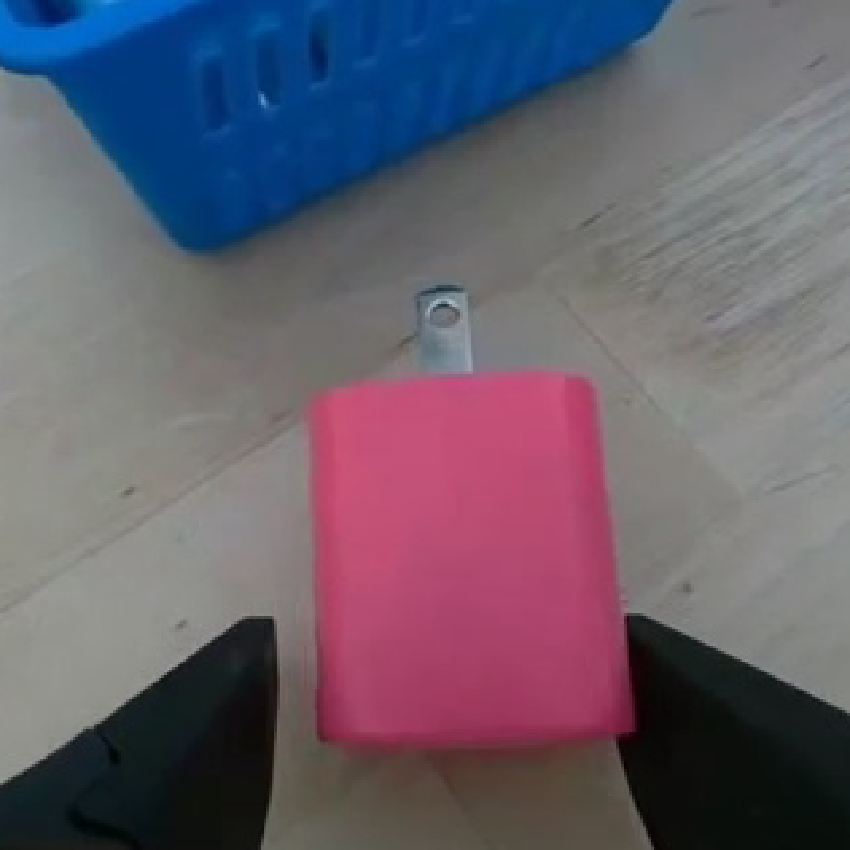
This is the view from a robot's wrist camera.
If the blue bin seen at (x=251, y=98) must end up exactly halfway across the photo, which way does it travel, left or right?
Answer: Right.
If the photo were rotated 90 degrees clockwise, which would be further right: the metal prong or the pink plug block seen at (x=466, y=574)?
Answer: The metal prong.
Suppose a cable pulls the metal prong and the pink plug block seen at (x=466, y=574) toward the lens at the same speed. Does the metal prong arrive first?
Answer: No.
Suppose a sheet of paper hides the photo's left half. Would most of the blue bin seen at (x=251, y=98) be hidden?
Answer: Yes.
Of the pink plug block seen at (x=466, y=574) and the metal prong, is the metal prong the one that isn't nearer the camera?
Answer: Yes.
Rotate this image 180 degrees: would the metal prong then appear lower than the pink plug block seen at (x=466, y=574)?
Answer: Yes.
